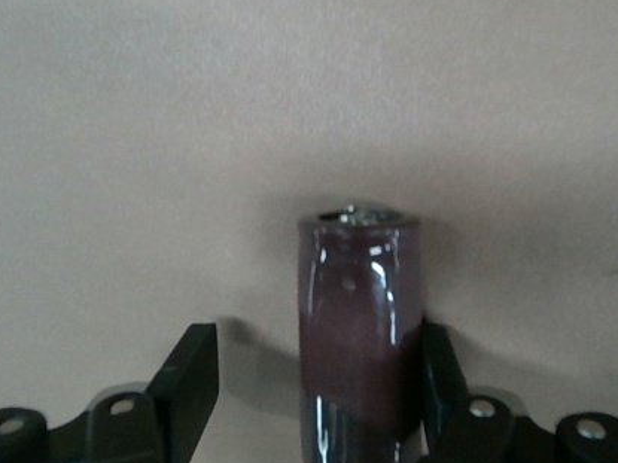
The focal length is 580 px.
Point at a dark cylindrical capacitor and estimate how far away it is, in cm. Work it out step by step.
Position in the image: (358, 350)
Edge pixels: (300, 349), (419, 349)
Span in pixels = 419 − 300 = 119 px
Physical span ≈ 2.9 cm
Distance = focal length × physical span ÷ span in pixels = 580 × 2.9 ÷ 119 = 14.1 cm
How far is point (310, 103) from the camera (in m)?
0.158
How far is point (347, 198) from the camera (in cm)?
15.7
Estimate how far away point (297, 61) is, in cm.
15.8
